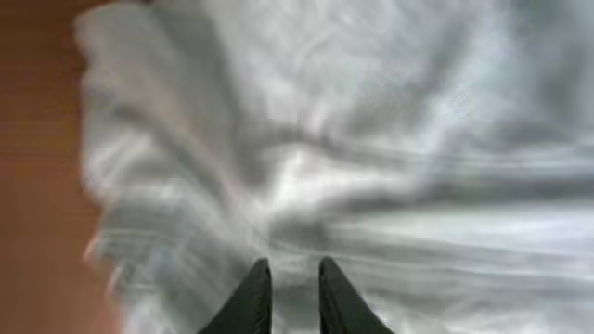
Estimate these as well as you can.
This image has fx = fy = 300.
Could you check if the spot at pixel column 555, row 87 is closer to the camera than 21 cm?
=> yes
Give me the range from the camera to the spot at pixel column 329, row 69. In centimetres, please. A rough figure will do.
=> 12 cm
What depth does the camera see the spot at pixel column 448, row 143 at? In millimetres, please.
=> 122 mm
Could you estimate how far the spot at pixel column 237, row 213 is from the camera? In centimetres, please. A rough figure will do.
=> 15 cm
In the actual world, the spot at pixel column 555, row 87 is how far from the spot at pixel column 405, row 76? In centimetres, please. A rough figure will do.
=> 5 cm
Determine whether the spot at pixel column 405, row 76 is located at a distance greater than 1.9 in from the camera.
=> yes
